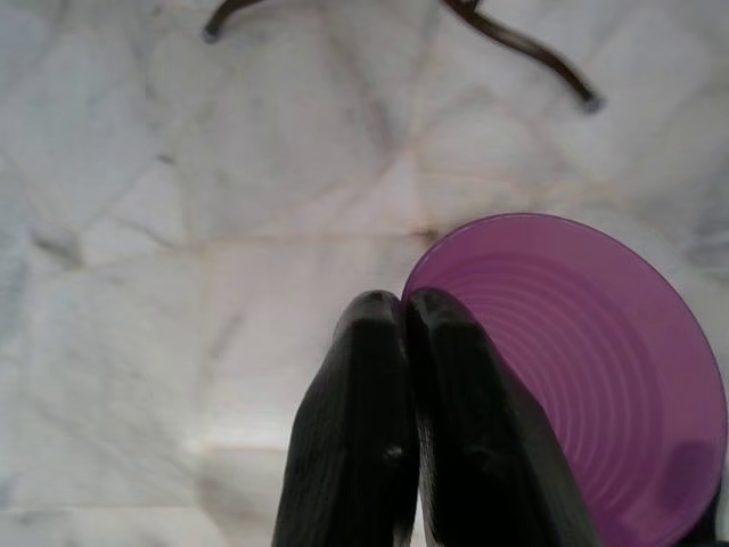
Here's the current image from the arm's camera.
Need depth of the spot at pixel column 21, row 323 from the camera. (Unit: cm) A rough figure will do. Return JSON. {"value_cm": 81}
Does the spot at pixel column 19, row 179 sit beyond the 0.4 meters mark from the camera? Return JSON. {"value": true}
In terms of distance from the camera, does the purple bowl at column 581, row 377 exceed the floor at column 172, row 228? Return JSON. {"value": false}
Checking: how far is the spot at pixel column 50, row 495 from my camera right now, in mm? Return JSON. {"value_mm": 783}
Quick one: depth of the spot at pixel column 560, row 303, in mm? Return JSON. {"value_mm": 133}
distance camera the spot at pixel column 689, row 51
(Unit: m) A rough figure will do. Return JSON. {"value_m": 0.76}
